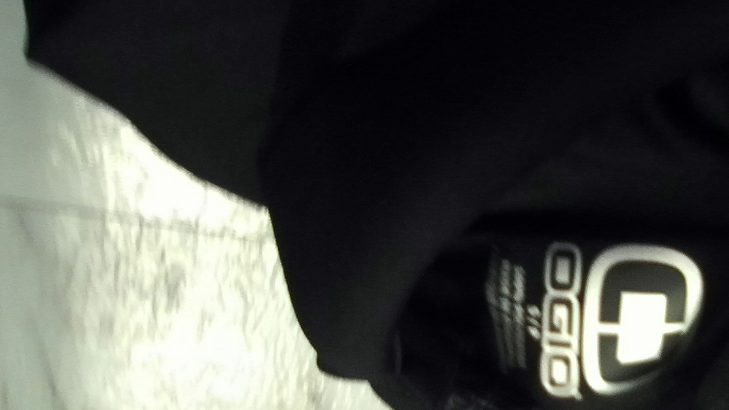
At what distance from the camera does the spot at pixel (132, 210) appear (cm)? In this image, the depth of the spot at pixel (132, 210) is roughly 25.5 centimetres.
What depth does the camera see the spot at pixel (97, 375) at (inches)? Measured from the camera, the spot at pixel (97, 375) is 10.9 inches away.
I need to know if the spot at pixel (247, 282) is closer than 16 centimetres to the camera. no
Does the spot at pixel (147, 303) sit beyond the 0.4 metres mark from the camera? no
